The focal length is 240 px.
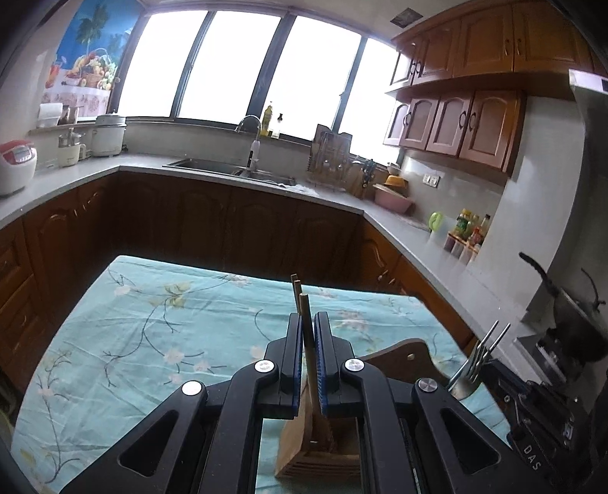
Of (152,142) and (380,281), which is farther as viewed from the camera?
(152,142)

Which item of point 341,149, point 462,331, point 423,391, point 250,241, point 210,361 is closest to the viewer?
point 423,391

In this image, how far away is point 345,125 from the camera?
1772 mm

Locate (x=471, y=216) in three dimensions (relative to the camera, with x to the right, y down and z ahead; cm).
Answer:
(99.1, -19.3, 115.2)

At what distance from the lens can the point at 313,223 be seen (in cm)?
135.6

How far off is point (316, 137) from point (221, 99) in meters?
0.800

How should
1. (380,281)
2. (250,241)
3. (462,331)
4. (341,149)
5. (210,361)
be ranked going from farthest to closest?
(341,149) → (250,241) → (380,281) → (462,331) → (210,361)

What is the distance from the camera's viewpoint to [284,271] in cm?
147.0

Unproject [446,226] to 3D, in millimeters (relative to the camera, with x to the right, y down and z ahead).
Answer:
(830, -128, 1219)

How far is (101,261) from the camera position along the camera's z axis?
1.043 m

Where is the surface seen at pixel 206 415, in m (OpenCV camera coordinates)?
(-0.032, 0.054, 0.058)

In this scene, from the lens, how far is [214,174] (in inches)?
47.13

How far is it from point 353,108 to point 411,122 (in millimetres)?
527

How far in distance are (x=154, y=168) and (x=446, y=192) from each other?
183.0cm

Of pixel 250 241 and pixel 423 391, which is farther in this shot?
pixel 250 241

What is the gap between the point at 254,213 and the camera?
127.8 cm

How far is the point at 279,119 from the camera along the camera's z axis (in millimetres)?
1584

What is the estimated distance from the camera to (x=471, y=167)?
102.8 centimetres

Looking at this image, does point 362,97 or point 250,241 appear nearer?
point 250,241

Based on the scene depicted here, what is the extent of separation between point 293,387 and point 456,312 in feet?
2.252

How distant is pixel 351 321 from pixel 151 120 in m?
1.958

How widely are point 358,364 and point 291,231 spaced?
1291 mm

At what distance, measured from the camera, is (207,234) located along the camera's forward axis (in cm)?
128.2
